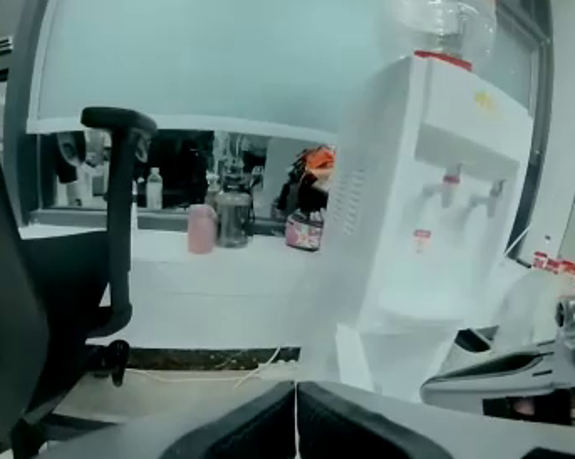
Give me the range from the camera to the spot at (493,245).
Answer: 40.3 centimetres from the camera.
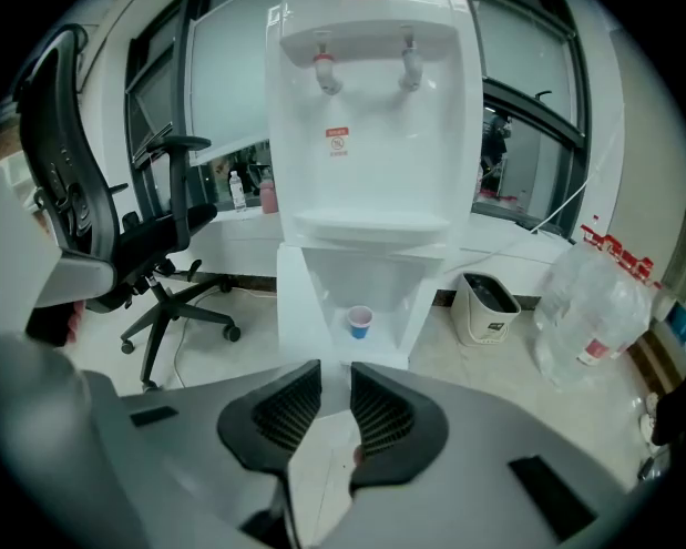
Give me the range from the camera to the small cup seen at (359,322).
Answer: 47.1 centimetres from the camera.
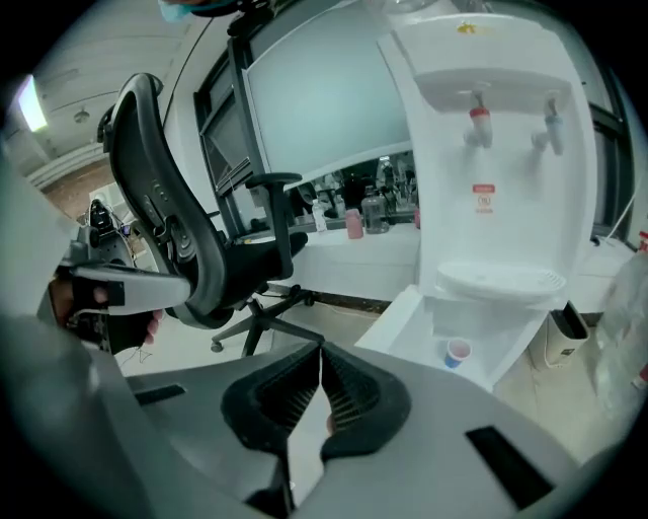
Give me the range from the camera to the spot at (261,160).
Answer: 100.9 centimetres from the camera.
